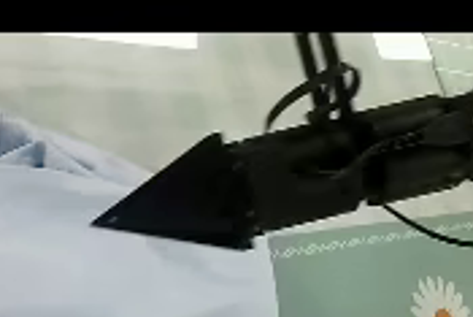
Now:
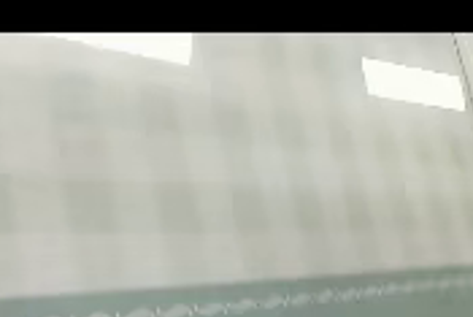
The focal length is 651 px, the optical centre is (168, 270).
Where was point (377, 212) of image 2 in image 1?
hidden
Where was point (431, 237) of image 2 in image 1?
hidden
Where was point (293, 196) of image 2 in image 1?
hidden
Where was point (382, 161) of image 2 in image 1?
hidden
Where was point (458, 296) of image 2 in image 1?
[423, 244]
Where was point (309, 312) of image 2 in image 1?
[274, 266]
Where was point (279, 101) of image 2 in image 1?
[240, 84]
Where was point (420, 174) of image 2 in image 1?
hidden
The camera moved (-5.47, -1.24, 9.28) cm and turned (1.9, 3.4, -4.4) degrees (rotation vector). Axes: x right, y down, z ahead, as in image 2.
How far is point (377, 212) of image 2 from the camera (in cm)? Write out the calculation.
Match in image 1: hidden, so can't triangulate
Estimated depth ≈ 65.4 cm
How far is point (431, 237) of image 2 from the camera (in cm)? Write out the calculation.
Match in image 1: hidden, so can't triangulate
Estimated depth ≈ 70.7 cm
